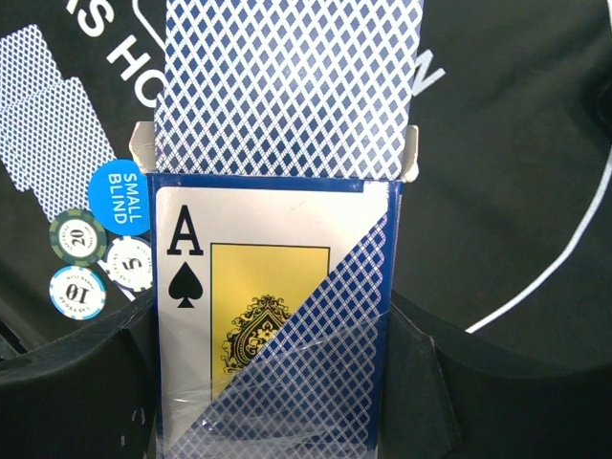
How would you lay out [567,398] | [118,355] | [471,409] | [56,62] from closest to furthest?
[567,398]
[471,409]
[118,355]
[56,62]

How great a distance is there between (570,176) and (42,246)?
1.142 feet

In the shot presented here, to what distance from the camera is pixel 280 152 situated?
0.105 m

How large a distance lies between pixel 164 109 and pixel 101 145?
183 mm

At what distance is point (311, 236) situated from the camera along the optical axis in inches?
4.23

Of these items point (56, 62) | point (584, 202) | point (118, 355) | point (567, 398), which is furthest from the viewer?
point (584, 202)

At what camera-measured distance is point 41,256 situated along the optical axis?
27.3cm

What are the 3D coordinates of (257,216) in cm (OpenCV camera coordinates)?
(-1.3, -0.3, 10.6)

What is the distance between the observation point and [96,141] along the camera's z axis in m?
0.257

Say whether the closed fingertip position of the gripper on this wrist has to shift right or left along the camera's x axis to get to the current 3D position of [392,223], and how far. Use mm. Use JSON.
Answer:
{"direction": "right", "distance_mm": 34}

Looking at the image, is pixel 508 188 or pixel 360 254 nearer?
pixel 360 254

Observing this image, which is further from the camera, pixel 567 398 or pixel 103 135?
pixel 103 135

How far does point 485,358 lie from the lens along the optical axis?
0.261ft

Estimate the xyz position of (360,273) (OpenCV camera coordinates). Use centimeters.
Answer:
(1.4, 1.1, 10.9)

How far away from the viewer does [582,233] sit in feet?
0.908

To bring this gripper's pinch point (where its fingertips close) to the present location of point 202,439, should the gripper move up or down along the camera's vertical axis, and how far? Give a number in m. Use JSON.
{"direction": "down", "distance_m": 0.039}

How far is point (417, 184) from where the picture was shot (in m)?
0.267

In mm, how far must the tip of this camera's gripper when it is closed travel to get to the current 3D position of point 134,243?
159

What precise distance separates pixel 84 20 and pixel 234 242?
21.9cm

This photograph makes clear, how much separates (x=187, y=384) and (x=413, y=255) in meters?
0.197

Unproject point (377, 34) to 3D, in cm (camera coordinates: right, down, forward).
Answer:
(1.7, -4.7, 10.3)

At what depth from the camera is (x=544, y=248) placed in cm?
27.8

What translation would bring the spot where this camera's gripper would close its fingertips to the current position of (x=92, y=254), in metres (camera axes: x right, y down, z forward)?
(-0.133, -0.003, 0.123)

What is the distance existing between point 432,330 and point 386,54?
6.7cm

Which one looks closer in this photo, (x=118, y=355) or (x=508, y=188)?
(x=118, y=355)

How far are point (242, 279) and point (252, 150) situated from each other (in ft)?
0.110

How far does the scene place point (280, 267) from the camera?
108 millimetres
